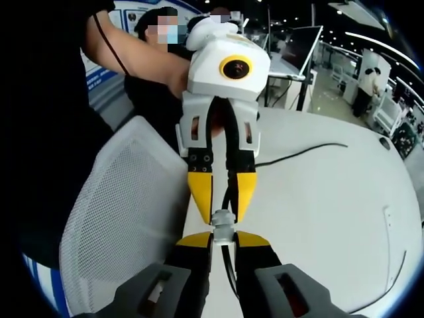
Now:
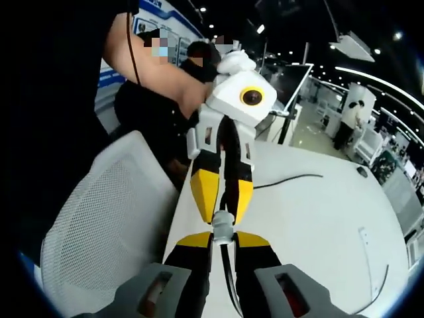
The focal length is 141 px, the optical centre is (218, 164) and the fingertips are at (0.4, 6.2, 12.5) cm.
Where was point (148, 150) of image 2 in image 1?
[155, 133]
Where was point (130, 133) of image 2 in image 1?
[132, 119]
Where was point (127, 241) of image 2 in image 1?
[146, 226]
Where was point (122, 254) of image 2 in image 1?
[142, 239]
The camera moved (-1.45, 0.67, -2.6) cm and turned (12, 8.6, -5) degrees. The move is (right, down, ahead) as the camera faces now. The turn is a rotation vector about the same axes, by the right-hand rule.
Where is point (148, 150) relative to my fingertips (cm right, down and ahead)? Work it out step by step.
In image 1: (155, 133)
Lens distortion: too large to triangulate
Depth ≈ 29.2 cm
Right of the camera ≈ -16.0 cm
Down from the camera ≈ -3.2 cm
From the fingertips = (right, down, depth) - fingertips = (-16.0, -3.2, 29.2) - (0.4, 6.2, 12.5) = (-16.4, -9.4, 16.7) cm
If I closed now, would that point be between the fingertips? no
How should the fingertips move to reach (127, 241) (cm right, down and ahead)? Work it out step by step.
In image 1: (146, 226)
Lens distortion: too large to triangulate
Depth ≈ 20.1 cm
Right of the camera ≈ -17.8 cm
Down from the camera ≈ 15.0 cm
From the fingertips = (right, down, depth) - fingertips = (-17.8, 15.0, 20.1) - (0.4, 6.2, 12.5) = (-18.2, 8.8, 7.6) cm
If I closed now, would that point be between the fingertips? no
